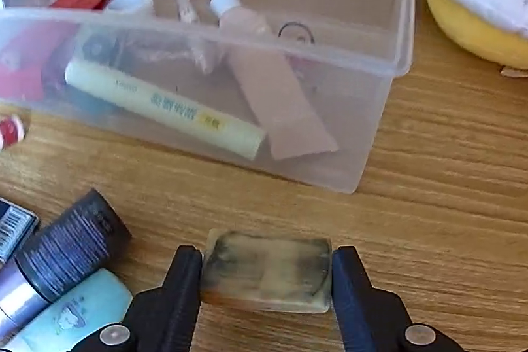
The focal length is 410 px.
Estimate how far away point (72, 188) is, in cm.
18.1
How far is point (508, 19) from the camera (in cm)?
16.4
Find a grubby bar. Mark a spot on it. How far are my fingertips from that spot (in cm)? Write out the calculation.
Where the fingertips would meet: pixel (266, 271), depth ≈ 12.9 cm
Grubby bar: pixel (268, 273), depth ≈ 11.6 cm
Ahead = object depth − fingertip depth = 11.6 − 12.9 = -1.3 cm
Right of the fingertips ≈ 0.0 cm
Down from the fingertips ≈ -0.3 cm
Straight-line distance = √(ahead² + right² + down²) = √((-1.3)² + 0.0² + (-0.3)²) = 1.3 cm
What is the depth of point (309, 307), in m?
0.11
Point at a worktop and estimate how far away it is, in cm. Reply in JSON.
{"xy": [500, 197], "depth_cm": 17.3}
